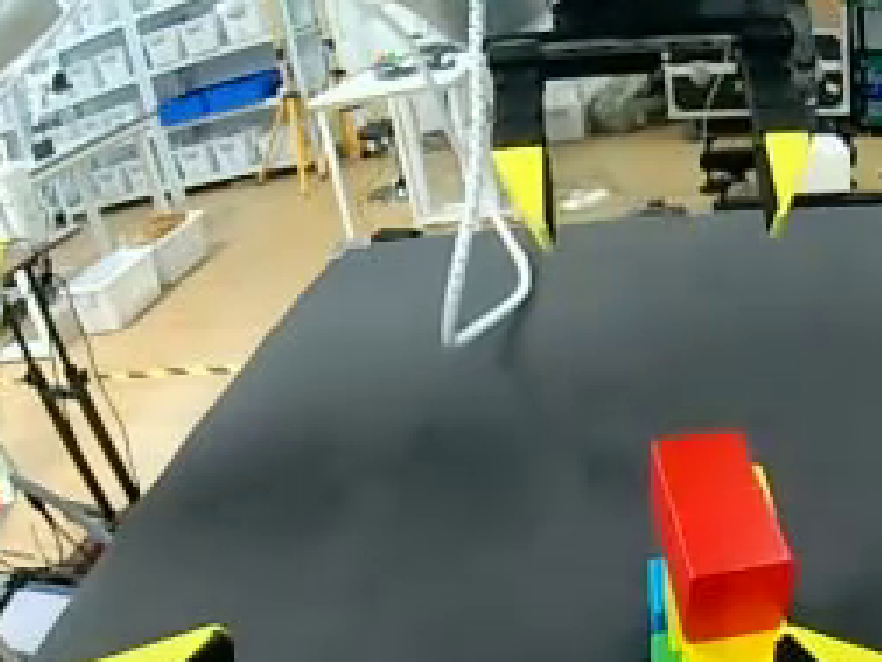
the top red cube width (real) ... 1.3in
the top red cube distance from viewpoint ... 7.7in
